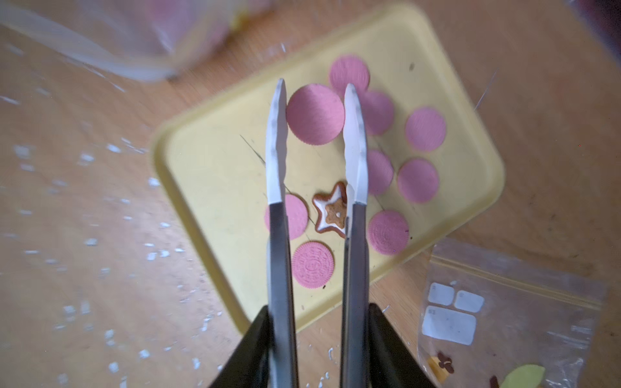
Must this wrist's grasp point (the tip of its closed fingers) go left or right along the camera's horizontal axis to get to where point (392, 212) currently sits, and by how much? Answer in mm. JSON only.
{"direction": "right", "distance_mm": 79}

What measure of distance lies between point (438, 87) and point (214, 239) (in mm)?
276

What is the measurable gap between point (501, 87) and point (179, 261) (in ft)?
1.248

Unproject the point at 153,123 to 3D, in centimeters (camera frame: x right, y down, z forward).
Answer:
(-16.1, -6.3, 21.6)

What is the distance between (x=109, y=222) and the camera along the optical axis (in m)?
0.210

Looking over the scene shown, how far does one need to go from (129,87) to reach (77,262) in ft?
0.544

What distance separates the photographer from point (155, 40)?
22.0 cm

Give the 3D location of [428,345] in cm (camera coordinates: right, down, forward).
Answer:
(11.6, 14.7, 22.2)

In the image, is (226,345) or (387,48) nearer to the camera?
(226,345)

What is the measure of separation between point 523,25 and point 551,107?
9.2cm

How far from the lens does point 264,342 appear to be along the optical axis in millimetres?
78

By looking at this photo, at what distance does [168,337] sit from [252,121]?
21.3 centimetres

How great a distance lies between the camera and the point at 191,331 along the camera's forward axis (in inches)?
8.27

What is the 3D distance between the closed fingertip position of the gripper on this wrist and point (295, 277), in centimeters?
12.3

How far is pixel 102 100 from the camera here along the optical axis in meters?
0.214

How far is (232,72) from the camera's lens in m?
0.223

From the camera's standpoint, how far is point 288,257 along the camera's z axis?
0.084m

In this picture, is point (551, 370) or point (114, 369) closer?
point (114, 369)

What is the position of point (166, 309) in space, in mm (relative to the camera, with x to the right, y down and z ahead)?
(-143, 106, 210)

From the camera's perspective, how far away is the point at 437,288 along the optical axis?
0.225 meters

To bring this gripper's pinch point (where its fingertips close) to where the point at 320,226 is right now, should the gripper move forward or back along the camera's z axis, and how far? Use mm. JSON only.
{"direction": "forward", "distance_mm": 115}

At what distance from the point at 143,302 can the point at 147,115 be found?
0.171m

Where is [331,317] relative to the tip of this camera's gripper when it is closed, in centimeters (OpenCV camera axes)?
(1.6, 6.7, 12.4)

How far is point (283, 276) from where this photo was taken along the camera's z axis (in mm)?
81
